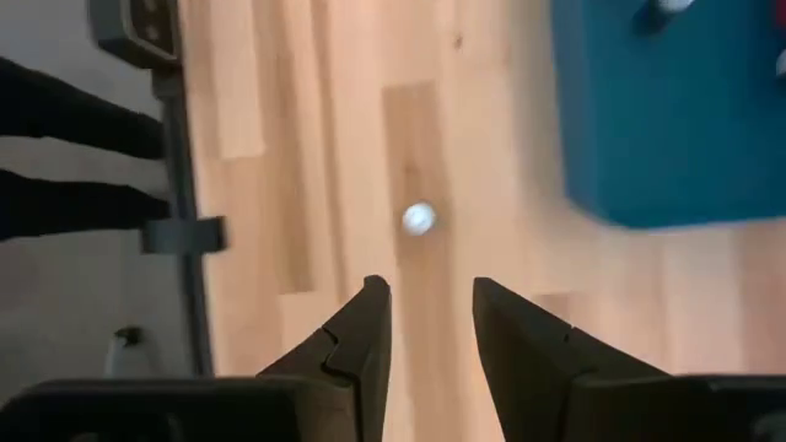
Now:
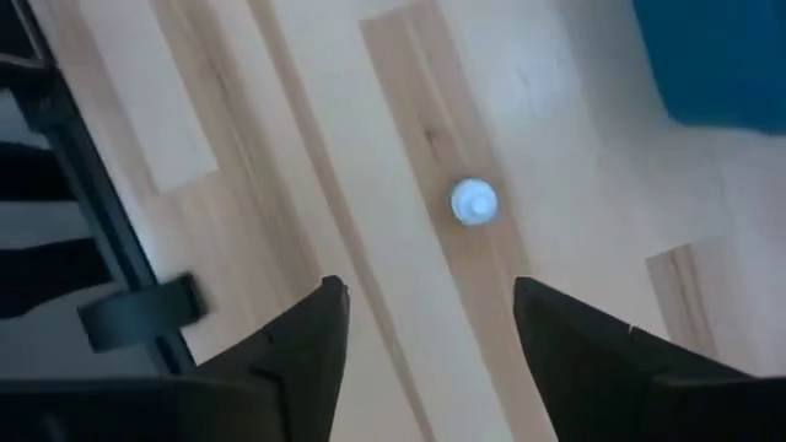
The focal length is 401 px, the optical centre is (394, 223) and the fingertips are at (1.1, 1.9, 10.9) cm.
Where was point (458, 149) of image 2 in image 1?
[422, 183]
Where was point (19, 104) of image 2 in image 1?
[152, 80]
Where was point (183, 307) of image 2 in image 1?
[211, 239]
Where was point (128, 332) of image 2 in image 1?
[168, 245]
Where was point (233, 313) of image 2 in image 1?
[243, 253]
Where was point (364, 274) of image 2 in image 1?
[338, 248]
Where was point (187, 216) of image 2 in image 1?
[233, 179]
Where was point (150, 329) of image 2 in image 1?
[183, 248]
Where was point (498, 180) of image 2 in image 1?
[444, 211]
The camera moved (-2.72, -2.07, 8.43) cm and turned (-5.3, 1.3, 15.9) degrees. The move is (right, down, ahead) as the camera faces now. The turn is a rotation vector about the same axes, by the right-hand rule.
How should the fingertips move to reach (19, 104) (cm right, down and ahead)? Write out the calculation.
Same point in image 1: (152, 80)
Lens distortion: small
Without the rotation = (152, 80) rotated by (5.3, -1.3, -15.9) degrees = (95, 112)
Disparity in x = 95 − 19 = 76 px
Pixels from centre = 95 − 394 = -299 px
Depth = (focal length × move right − pixels from centre × move ahead) ÷ disparity = (401 × (-2.72) − (-299) × 8.43) ÷ 76 = (-1090.72 − (-2520.57)) ÷ 76 = 1429.85 ÷ 76 = 18.8 cm
Right of the camera ≈ -17.8 cm
Down from the camera ≈ -5.6 cm
From the fingertips = (right, down, depth) − fingertips = (-17.8, -5.6, 18.8) − (1.1, 1.9, 10.9) = (-18.9, -7.5, 7.9) cm
Between the fingers? no
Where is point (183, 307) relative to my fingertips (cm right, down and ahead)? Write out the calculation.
Same point in image 1: (211, 239)
Lens distortion: small
Without the rotation = (211, 239) rotated by (5.3, -1.3, -15.9) degrees = (207, 253)
Disparity in y = 253 − 307 = -54 px
Pixels from centre = 253 − 223 = 30 px
Depth = (focal length × move down − pixels from centre × move ahead) ÷ disparity = (401 × (-2.07) − 30 × 8.43) ÷ (-54) = (-830.07 − 252.9) ÷ (-54) = -1082.97 ÷ (-54) = 20.1 cm
Right of the camera = (x − centre x) × depth ÷ focal length = (183 − 394) × 20.1 ÷ 401 = -10.6 cm
Down from the camera = (y − centre y) × depth ÷ focal length = (307 − 223) × 20.1 ÷ 401 = 4.2 cm
From the fingertips = (right, down, depth) − fingertips = (-10.6, 4.2, 20.1) − (1.1, 1.9, 10.9) = (-11.7, 2.3, 9.2) cm
Between the fingers? no
